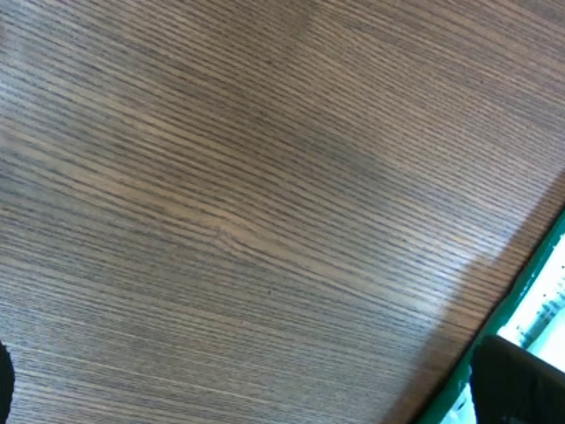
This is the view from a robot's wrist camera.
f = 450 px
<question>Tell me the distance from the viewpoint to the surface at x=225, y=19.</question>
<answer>161 mm</answer>
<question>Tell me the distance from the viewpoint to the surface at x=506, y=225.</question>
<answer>209 mm</answer>
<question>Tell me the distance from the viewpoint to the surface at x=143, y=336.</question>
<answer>171 mm</answer>
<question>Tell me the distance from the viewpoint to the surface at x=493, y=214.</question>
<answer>206 mm</answer>
